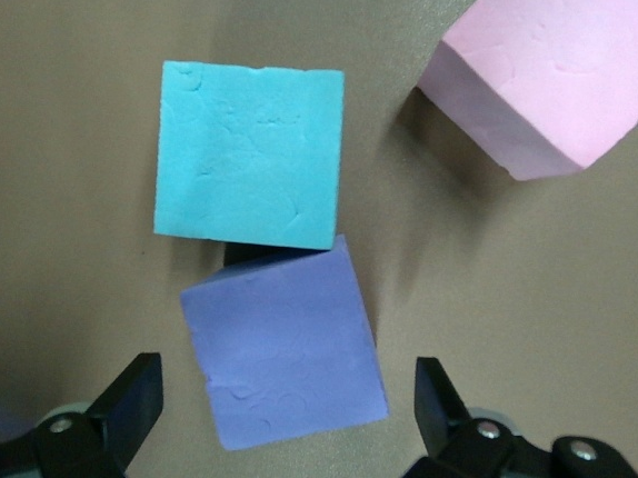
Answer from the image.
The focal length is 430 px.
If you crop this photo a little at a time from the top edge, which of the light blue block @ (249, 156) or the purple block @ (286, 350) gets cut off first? the light blue block
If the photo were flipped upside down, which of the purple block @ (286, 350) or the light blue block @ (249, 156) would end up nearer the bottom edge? the light blue block
